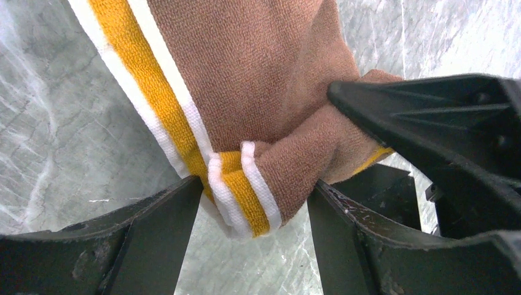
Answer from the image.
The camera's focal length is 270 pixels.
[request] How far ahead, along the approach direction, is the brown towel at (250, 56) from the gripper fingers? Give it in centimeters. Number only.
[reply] 3.4
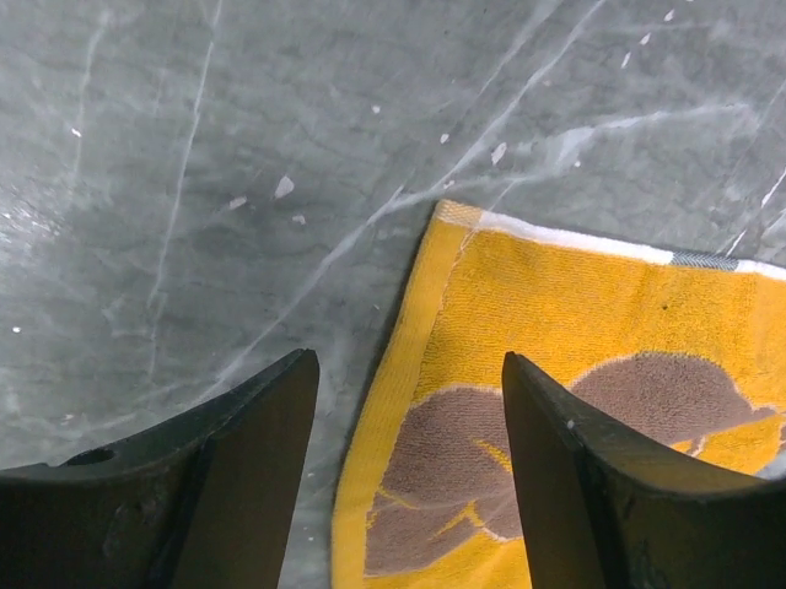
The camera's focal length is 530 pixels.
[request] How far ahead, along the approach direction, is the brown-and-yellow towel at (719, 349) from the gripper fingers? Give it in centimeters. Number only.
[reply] 6.0
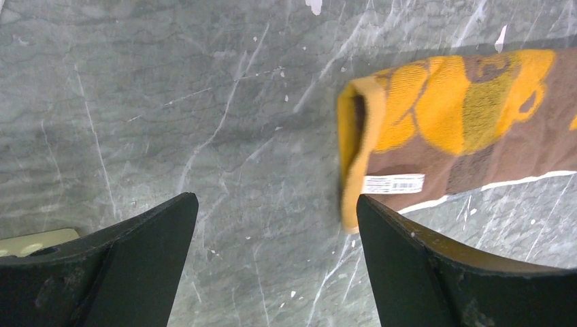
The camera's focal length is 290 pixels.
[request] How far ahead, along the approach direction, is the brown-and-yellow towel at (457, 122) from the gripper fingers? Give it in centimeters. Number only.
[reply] 10.9
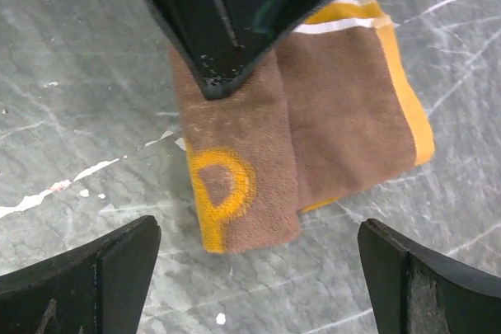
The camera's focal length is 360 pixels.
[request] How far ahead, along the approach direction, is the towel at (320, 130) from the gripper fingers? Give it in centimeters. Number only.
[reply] 9.2
